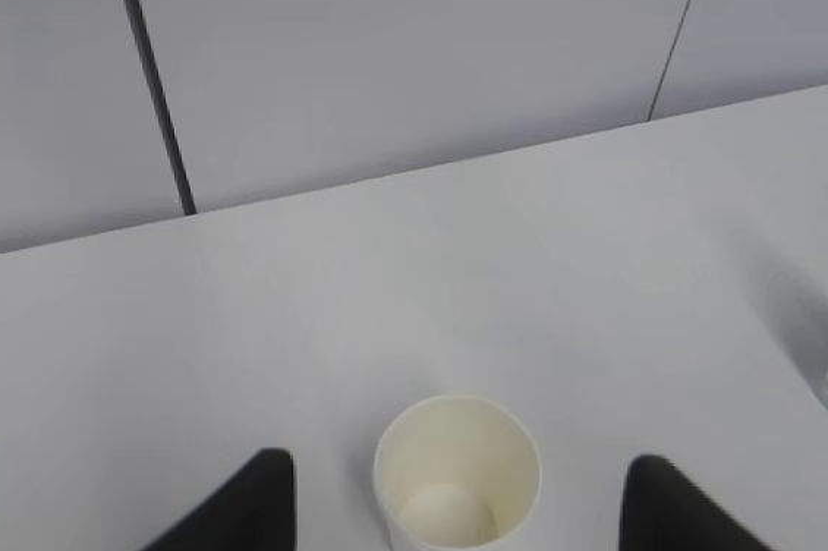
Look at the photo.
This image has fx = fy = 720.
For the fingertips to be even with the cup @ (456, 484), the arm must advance 227 millimeters.
